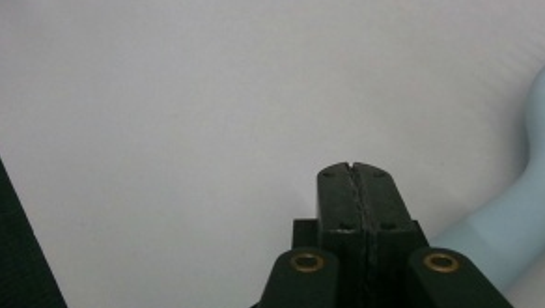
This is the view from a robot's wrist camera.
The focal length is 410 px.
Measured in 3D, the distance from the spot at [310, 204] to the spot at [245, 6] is 105 mm.
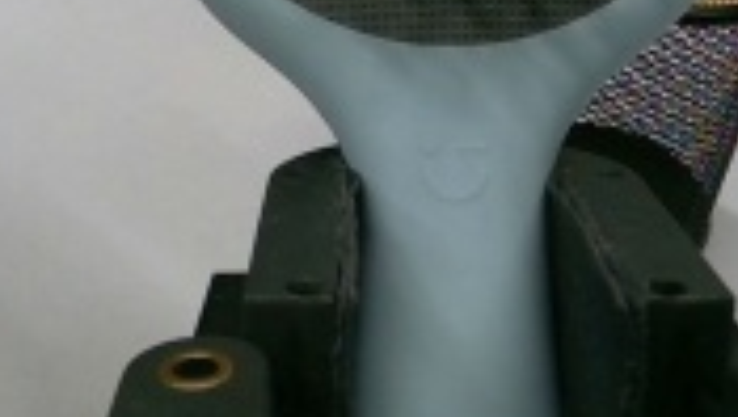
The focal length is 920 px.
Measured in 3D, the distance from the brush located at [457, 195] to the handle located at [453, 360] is 15 mm.
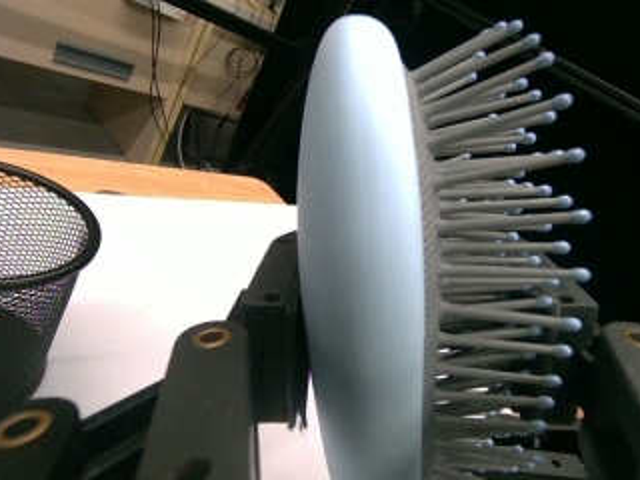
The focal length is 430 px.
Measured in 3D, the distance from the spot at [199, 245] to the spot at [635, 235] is 948 mm.
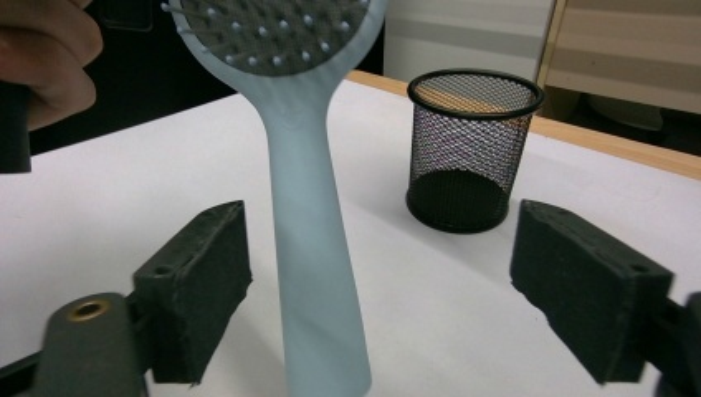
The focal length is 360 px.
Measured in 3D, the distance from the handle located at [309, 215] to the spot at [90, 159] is 392 mm.
